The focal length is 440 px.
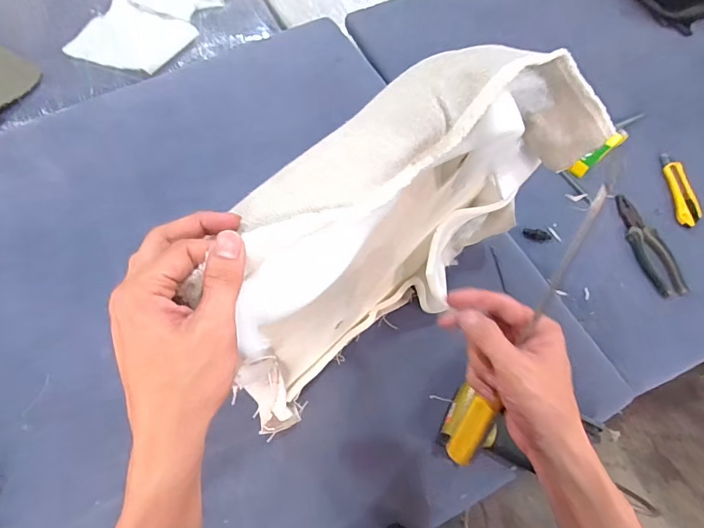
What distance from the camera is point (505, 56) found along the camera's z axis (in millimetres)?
349

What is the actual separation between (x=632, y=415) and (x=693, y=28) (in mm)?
1073

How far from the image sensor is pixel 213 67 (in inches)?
40.94

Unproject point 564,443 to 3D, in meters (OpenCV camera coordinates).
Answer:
(0.151, 0.127, 0.309)

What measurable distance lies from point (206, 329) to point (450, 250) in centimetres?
50.4

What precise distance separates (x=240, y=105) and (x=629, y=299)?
0.852 meters

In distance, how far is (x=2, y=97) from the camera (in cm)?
109.8

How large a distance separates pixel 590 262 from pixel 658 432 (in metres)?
0.924

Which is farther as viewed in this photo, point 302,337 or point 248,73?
point 248,73

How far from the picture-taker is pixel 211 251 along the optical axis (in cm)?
26.1

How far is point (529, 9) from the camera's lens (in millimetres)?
1157

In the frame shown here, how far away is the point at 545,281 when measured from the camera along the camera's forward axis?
735mm

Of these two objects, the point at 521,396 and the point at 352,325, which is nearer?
the point at 521,396

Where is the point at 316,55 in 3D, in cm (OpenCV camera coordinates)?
(-8.3, -48.1, 100.8)

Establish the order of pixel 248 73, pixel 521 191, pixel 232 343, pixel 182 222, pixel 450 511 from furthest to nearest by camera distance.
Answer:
pixel 248 73 → pixel 521 191 → pixel 450 511 → pixel 182 222 → pixel 232 343

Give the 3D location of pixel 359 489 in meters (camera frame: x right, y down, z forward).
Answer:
(0.010, 0.306, 0.592)

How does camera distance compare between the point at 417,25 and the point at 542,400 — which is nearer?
the point at 542,400

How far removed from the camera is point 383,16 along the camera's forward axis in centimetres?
111.5

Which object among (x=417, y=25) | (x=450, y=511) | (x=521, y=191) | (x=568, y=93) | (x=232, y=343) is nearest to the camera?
(x=232, y=343)

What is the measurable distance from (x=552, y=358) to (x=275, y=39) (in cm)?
104.2

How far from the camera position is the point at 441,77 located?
346 millimetres

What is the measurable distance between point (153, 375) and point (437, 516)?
492 millimetres

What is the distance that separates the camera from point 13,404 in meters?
0.653
